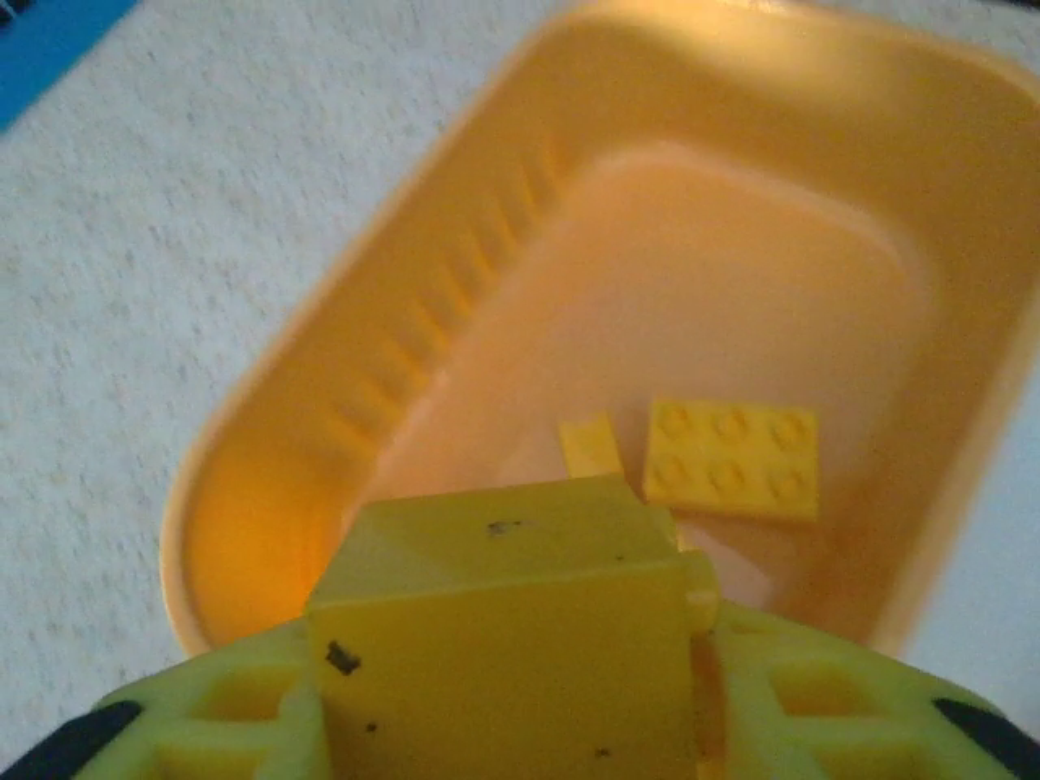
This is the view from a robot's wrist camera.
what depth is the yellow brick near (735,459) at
7.2 inches.

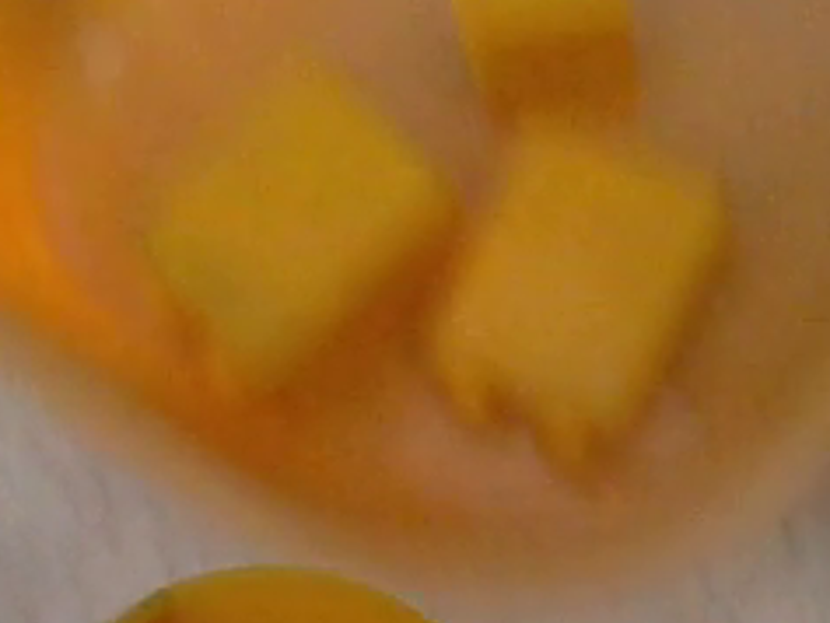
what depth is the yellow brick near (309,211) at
7.6 inches.

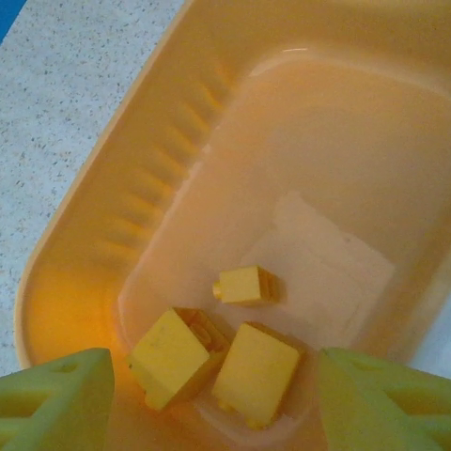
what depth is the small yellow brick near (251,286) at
6.6 inches.

